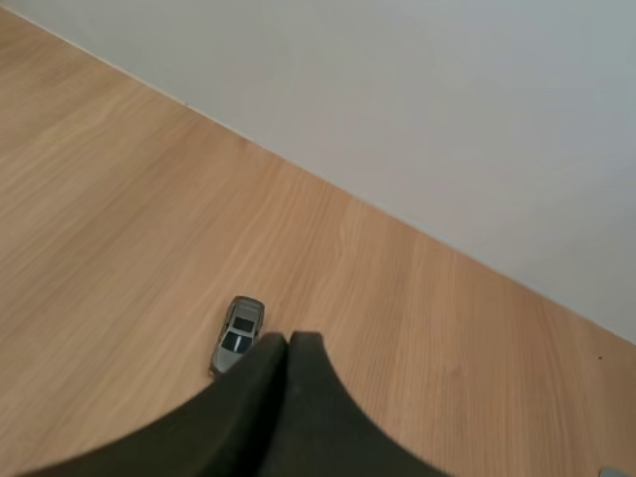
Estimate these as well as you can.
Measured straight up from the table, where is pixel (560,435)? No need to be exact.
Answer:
Relative to the table, the height of pixel (560,435) is 0 inches.
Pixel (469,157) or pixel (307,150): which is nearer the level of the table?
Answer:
Of pixel (469,157) and pixel (307,150), pixel (307,150) is lower.
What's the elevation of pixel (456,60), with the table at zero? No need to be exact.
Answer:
Measured up from the table, pixel (456,60) is at 7 inches.
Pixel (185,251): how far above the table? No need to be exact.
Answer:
Measured up from the table, pixel (185,251) is at 0 inches.
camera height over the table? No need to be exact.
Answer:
The lens's height over the table is 12 inches.
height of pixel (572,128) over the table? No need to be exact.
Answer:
Pixel (572,128) is 7 inches above the table.
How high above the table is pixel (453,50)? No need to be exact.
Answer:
Pixel (453,50) is 7 inches above the table.
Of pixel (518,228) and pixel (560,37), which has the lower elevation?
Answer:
The one that's lower is pixel (518,228).
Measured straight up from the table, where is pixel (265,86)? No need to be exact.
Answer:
Relative to the table, the height of pixel (265,86) is 3 inches.
